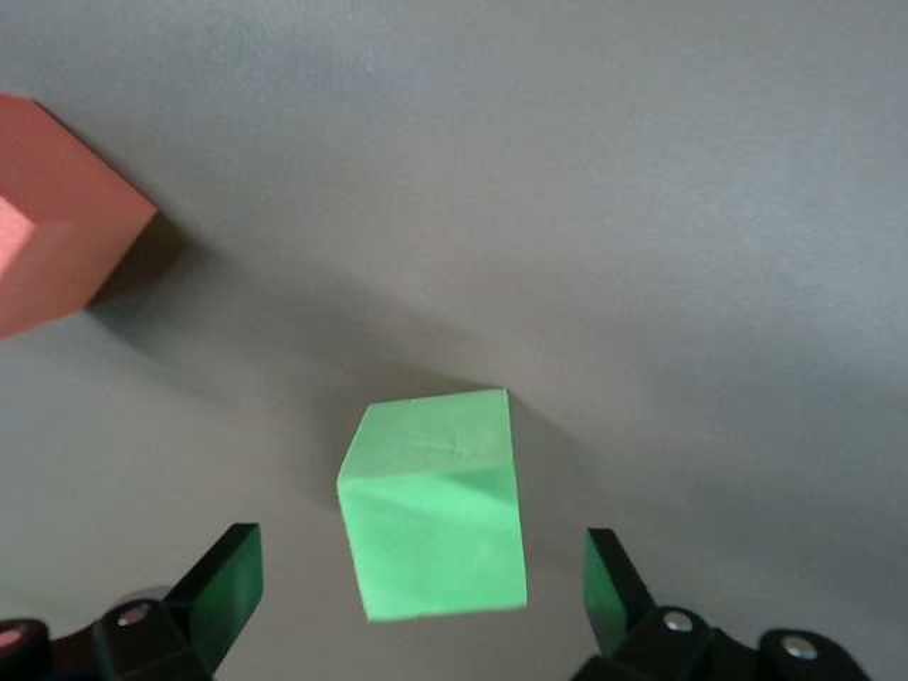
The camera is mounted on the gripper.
Find the true width of the green block near 427,481. (Unit: inches)

2.2 in

From the image, estimate how long the green block near 427,481 really is. (Unit: inches)

3.1 in

How far from the green block near 427,481 is the pink block near 71,216? (Unit: inches)

5.5 in

